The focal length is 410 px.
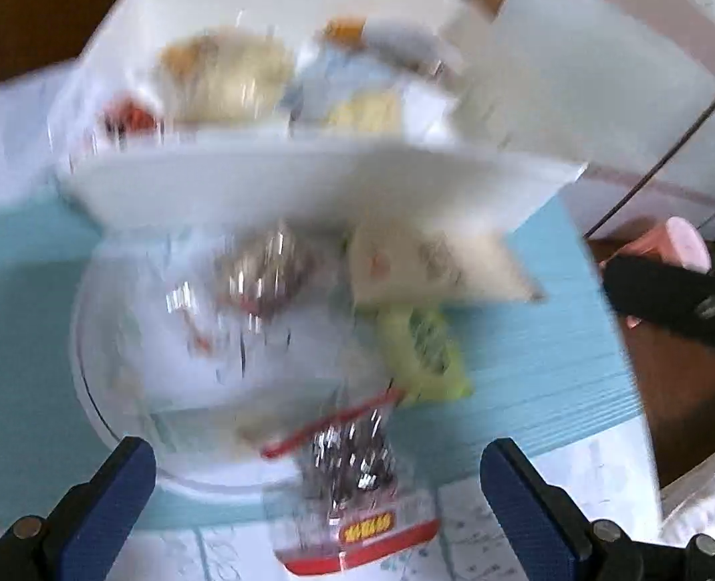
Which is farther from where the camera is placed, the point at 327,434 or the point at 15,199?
the point at 15,199

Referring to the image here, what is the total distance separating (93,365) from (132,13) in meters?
0.281

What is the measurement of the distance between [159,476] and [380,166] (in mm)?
194

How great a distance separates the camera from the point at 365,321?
237mm

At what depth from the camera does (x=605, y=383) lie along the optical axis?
0.851 ft

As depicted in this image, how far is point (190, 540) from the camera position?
6.49 inches

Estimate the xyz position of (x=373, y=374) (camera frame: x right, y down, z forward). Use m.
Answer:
(0.009, 0.046, 0.224)

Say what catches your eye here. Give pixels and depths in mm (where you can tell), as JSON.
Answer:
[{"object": "beige pack", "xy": [436, 270], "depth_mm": 238}, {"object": "green pack", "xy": [421, 354], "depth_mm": 219}, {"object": "red-edged pack", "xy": [355, 509], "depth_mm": 174}, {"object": "white bin", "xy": [315, 176], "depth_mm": 202}, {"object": "clear nut pack", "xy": [264, 275]}]

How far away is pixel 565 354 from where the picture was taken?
26.0 cm

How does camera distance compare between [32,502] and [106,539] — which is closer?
[106,539]

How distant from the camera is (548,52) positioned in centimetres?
56.4

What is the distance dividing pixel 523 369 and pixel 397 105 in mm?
190

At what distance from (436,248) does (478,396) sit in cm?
9.3

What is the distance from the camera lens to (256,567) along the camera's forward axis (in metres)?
0.166

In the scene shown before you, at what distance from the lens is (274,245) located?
8.47 inches

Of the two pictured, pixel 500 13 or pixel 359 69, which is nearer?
pixel 359 69

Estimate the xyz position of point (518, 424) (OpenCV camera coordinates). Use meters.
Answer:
(0.101, 0.080, 0.230)

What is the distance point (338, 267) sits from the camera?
24.8 cm
